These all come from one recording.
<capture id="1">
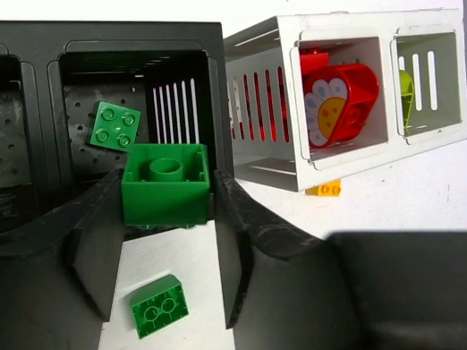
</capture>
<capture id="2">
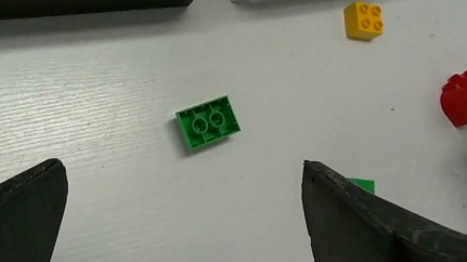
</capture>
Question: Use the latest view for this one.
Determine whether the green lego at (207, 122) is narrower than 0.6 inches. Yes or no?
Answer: No

